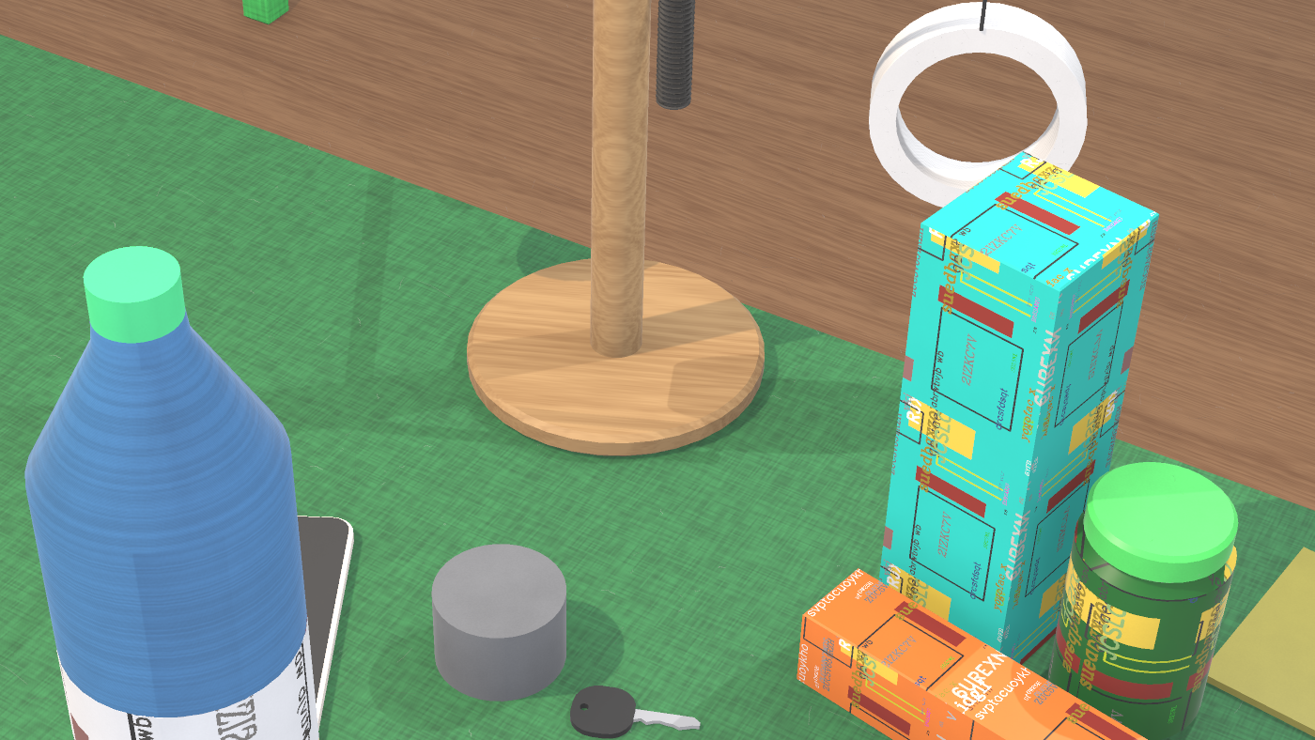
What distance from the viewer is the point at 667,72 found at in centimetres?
125.7

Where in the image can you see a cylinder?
[500, 622]

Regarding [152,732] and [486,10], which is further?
[486,10]

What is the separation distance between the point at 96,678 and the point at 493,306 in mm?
456

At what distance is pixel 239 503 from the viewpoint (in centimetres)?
75.7

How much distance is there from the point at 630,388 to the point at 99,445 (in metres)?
0.452

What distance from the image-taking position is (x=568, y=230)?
2416mm

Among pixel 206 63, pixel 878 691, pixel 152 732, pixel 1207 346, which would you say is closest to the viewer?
pixel 152 732

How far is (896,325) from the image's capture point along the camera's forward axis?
2.304 m

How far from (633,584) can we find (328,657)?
146 mm

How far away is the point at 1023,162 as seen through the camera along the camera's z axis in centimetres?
95.5

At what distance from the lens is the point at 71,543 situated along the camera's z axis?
0.753 metres

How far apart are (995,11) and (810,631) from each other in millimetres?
299

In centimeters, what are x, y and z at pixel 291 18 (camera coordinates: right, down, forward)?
(-43.0, -41.4, 273.7)

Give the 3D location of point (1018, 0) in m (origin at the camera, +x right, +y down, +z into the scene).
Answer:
(0.437, -0.447, 2.813)

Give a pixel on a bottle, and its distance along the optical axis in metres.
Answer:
(168, 529), 0.747 metres

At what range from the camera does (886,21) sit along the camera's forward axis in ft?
9.077

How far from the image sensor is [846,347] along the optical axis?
121.6 cm

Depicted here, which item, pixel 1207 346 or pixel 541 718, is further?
pixel 1207 346
